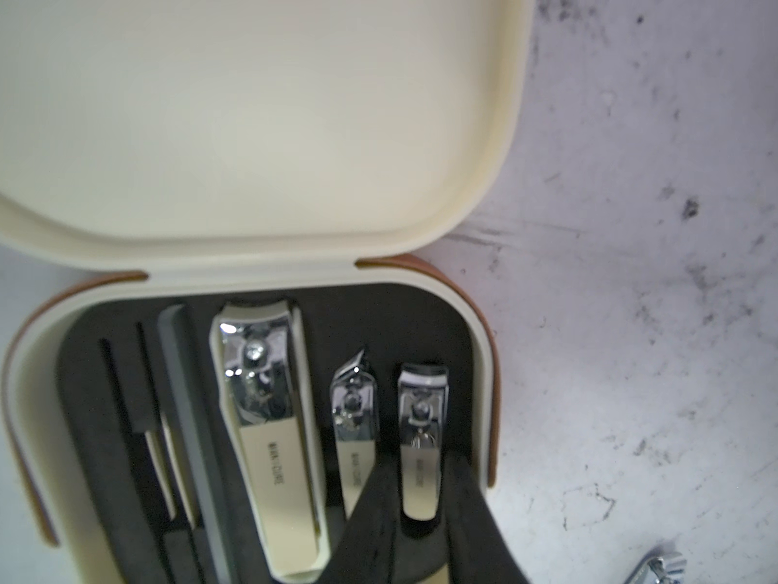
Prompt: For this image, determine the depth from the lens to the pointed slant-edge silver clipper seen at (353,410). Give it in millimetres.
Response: About 83 millimetres

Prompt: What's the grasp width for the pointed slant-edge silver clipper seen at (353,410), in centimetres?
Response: About 1.1 centimetres

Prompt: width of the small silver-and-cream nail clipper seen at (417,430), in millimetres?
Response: About 11 millimetres

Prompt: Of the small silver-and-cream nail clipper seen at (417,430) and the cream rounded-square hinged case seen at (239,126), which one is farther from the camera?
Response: The small silver-and-cream nail clipper

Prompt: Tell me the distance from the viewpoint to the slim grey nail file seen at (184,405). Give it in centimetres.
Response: About 7.7 centimetres

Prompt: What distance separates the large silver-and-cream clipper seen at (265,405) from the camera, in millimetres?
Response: About 77 millimetres

